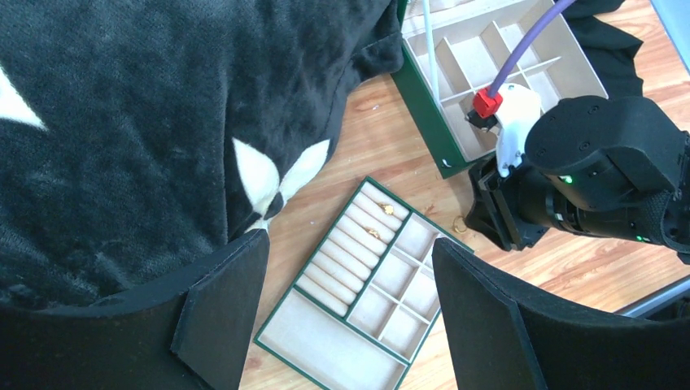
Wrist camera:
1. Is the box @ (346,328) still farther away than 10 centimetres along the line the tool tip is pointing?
No.
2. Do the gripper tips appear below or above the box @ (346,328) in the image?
Above.
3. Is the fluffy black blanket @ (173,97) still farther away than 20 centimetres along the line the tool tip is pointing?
No.
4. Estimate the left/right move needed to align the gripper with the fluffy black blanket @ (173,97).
11.0 centimetres to the left.
